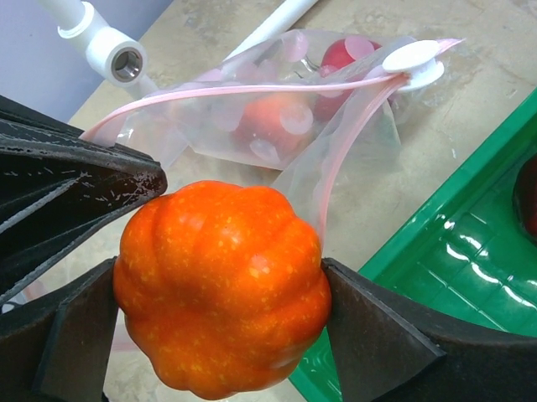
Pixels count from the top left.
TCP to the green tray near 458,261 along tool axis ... 8 centimetres
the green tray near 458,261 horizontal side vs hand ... right
